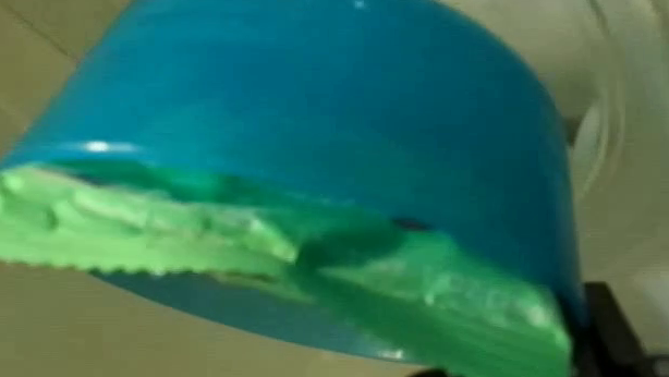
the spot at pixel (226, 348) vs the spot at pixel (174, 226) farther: the spot at pixel (226, 348)
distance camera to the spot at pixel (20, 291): 345 mm
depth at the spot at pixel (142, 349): 366 mm
